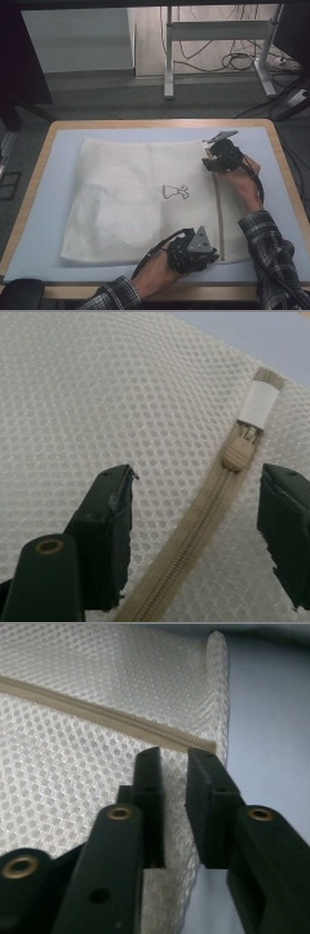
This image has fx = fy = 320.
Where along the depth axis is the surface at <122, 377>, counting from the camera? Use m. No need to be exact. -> roughly 0.14 m
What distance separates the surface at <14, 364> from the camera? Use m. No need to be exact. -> roughly 0.14 m
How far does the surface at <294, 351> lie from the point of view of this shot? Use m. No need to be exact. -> roughly 0.17 m
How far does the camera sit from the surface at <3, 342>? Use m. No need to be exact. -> roughly 0.14 m
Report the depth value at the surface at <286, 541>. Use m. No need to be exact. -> roughly 0.08 m
